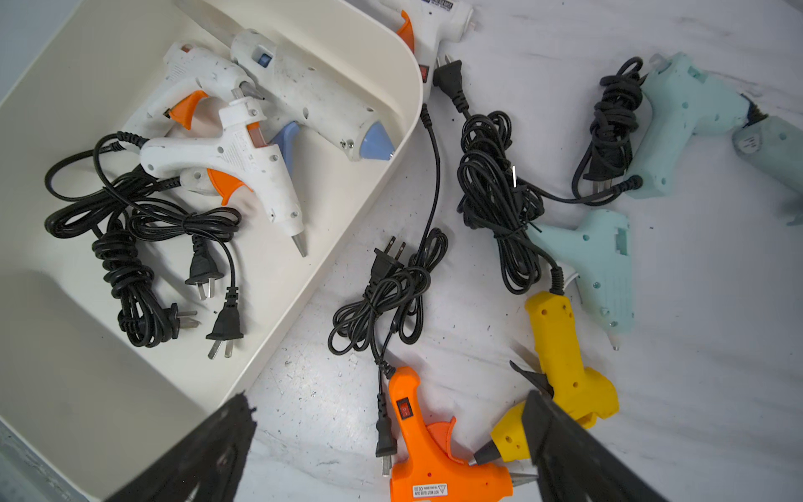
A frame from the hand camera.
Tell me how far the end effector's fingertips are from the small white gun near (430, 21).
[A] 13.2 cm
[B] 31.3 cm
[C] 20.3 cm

B

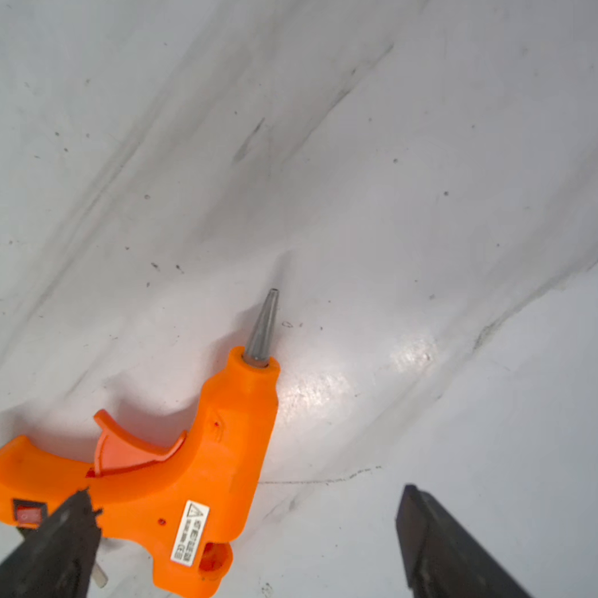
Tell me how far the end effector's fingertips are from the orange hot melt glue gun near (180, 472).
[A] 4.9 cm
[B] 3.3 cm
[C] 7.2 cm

A

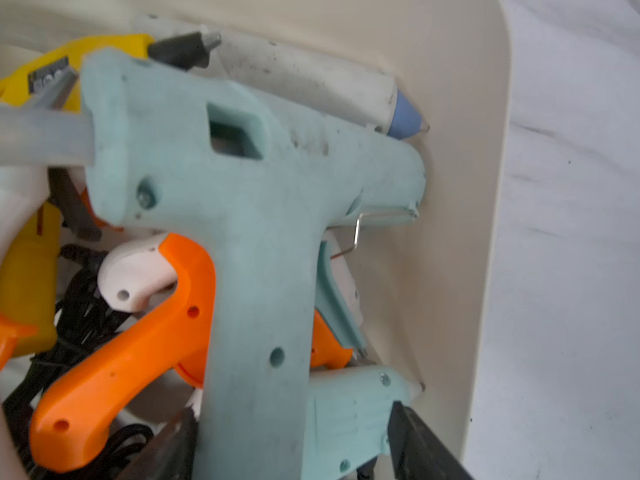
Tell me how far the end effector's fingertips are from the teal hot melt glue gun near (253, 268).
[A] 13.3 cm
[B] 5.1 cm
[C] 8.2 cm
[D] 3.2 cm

B

